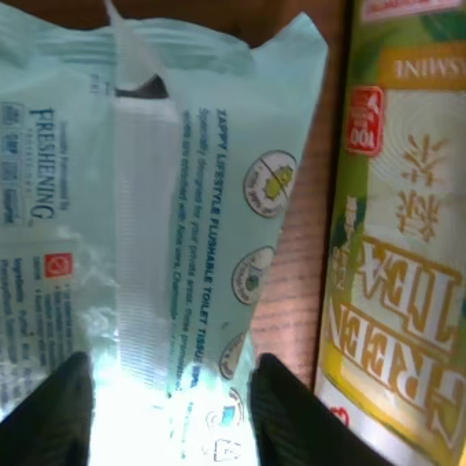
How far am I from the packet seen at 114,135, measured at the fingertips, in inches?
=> About 2.1in from the packet seen at 114,135.
